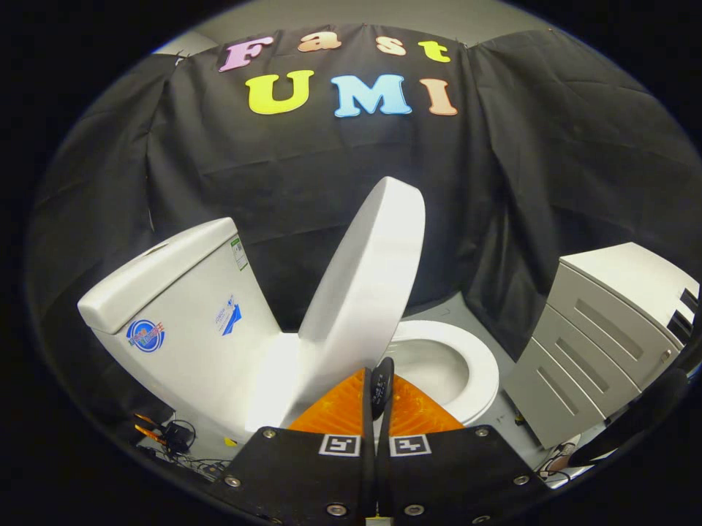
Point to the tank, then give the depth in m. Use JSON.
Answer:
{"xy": [176, 307], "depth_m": 0.213}

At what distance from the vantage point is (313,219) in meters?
0.984

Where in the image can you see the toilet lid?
(366, 281)

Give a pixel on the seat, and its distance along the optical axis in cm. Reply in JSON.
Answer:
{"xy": [472, 365], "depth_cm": 34.0}

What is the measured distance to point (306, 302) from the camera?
1113mm

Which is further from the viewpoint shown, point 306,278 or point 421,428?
point 306,278

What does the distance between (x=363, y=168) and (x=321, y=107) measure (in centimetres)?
39.2

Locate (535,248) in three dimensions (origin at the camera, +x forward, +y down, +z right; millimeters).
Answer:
(781, -83, 760)

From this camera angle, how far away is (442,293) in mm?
1201

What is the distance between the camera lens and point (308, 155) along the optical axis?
0.899 metres

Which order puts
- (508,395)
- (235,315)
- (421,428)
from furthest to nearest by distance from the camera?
1. (508,395)
2. (235,315)
3. (421,428)

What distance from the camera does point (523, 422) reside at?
0.402 m

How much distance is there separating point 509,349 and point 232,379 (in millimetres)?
955

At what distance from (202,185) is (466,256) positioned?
1324 mm

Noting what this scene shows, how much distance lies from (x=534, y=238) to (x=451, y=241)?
412mm

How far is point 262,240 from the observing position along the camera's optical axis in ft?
3.222

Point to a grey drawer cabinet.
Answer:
(600, 336)

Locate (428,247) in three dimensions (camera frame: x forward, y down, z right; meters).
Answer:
(1.085, -0.088, 0.365)

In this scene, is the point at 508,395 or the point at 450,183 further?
the point at 450,183

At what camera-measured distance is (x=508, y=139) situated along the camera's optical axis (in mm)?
766

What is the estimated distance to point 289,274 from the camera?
3.448ft
